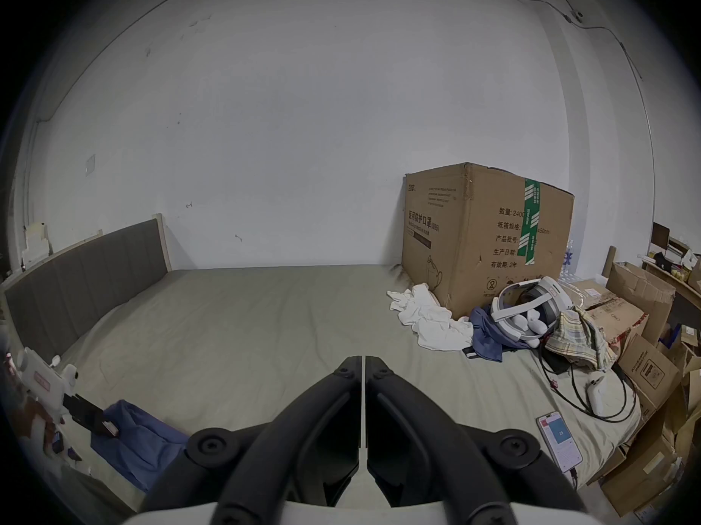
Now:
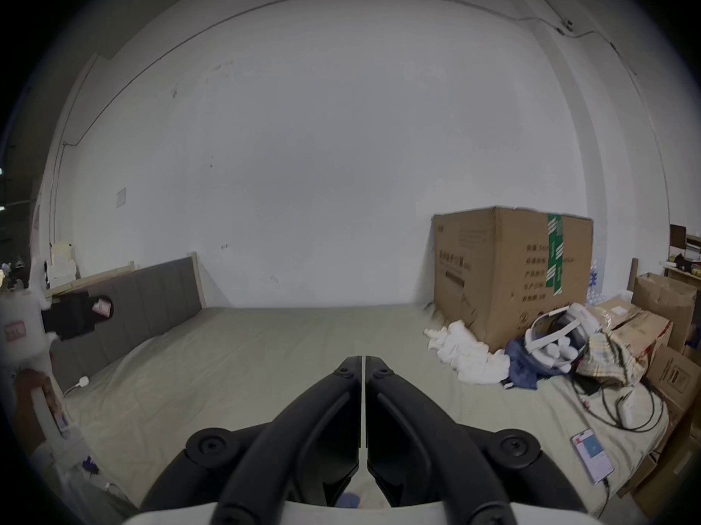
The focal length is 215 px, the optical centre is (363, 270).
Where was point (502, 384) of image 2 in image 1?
[464, 352]
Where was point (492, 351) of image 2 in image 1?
[455, 317]
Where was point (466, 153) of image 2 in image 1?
[445, 115]
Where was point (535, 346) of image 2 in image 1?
[502, 315]
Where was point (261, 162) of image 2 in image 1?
[228, 117]
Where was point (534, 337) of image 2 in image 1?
[501, 306]
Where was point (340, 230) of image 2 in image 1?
[306, 186]
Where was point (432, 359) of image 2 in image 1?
[392, 321]
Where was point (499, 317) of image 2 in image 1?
[465, 282]
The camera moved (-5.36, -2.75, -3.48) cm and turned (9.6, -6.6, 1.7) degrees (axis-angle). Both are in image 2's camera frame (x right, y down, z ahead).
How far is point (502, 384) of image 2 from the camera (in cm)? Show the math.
Same point in image 1: (464, 352)
Lens distortion: too large to triangulate
Depth by eye ≈ 46.8 cm
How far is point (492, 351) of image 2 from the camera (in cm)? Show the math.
Same point in image 1: (455, 317)
Lens distortion: too large to triangulate
Depth by eye ≈ 60.1 cm
